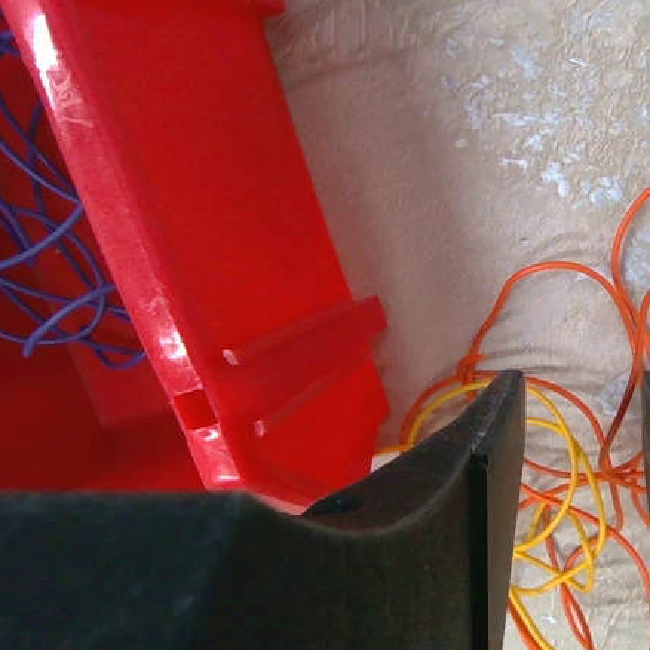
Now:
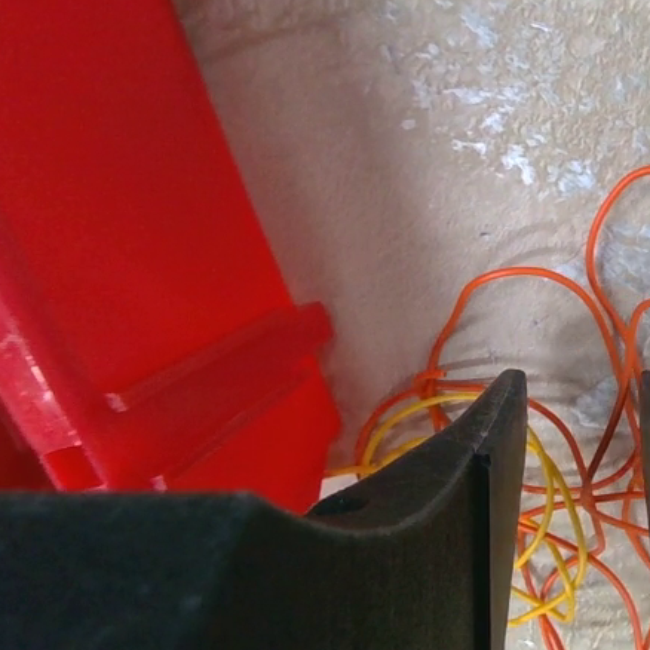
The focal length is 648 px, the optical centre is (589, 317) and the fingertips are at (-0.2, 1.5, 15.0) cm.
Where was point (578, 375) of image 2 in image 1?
[603, 367]
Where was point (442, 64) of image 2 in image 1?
[493, 92]
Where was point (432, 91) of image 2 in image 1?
[483, 115]
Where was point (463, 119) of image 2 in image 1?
[509, 139]
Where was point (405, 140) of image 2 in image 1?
[458, 157]
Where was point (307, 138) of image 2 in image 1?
[373, 154]
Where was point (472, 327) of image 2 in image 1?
[510, 321]
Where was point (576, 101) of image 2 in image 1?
[607, 125]
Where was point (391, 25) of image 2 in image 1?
[450, 59]
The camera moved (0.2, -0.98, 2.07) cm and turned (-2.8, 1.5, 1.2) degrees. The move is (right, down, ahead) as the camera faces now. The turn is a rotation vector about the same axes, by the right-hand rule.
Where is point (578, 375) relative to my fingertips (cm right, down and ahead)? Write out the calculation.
Same point in image 1: (603, 367)
Lens distortion: small
Without the rotation = (603, 367) rotated by (2.8, -1.5, -1.2) degrees = (587, 335)
Parallax in y = 335 - 375 = -40 px
Pixels from centre = 335 - 317 = 18 px
Depth = (focal length · move down - pixels from centre · move ahead) / parallax = (648 · (-0.98) - 18 · 2.07) / (-40) = (-635.04 - 37.26) / (-40) = -672.3 / (-40) = 16.8 cm
Right of the camera = (x - centre x) · depth / focal length = (578 - 589) · 16.8 / 648 = -0.3 cm
Down from the camera = (y - centre y) · depth / focal length = (375 - 317) · 16.8 / 648 = 1.5 cm
From the fingertips = (right, down, depth) - fingertips = (-0.3, 1.5, 16.8) - (-0.2, 1.5, 15.0) = (-0.1, 0.0, 1.8) cm
Between the fingers? maybe
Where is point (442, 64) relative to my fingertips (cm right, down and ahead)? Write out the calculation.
Same point in image 1: (493, 92)
Lens distortion: small
Without the rotation = (493, 92) rotated by (2.8, -1.5, -1.2) degrees = (469, 57)
Parallax in x = 469 - 442 = 27 px
Pixels from centre = 469 - 589 = -120 px
Depth = (focal length · move right - pixels from centre · move ahead) / parallax = (648 · 0.2 - (-120) · 2.07) / 27 = (129.6 - (-248.4)) / 27 = 378 / 27 = 14.0 cm
Right of the camera = (x - centre x) · depth / focal length = (442 - 589) · 14.0 / 648 = -3.2 cm
Down from the camera = (y - centre y) · depth / focal length = (64 - 317) · 14.0 / 648 = -5.5 cm
From the fingertips = (right, down, depth) - fingertips = (-3.2, -5.5, 14.0) - (-0.2, 1.5, 15.0) = (-3.0, -7.0, -1.0) cm
Between the fingers? no
